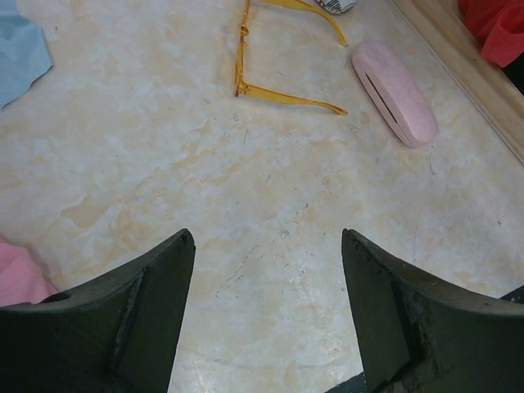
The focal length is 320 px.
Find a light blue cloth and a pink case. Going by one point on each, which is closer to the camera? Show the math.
Light blue cloth: at (24, 55), depth ≈ 32.4 cm
Pink case: at (390, 85), depth ≈ 40.2 cm
Comparison: 32.4 < 40.2
Answer: light blue cloth
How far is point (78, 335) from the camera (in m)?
0.060
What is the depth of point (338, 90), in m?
0.426
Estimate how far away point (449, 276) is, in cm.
39.5
